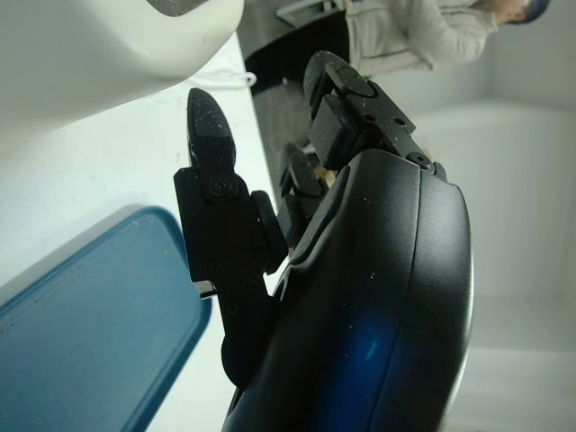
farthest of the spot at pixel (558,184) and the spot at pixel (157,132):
spot at pixel (558,184)
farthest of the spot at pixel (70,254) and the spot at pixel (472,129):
spot at pixel (472,129)
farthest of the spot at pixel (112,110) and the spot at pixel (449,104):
spot at pixel (449,104)
